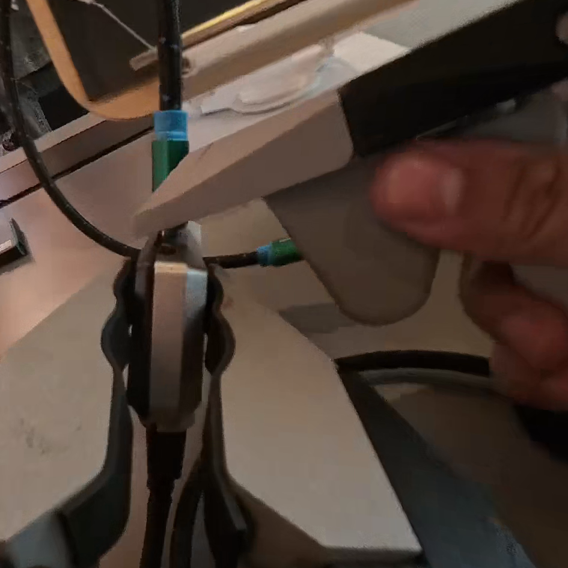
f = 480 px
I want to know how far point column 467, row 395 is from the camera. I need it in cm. 20.4
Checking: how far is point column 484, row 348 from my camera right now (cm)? 21.9
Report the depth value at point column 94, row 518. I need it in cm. 6.4
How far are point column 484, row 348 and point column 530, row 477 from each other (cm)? 5.6
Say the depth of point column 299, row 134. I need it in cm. 11.1
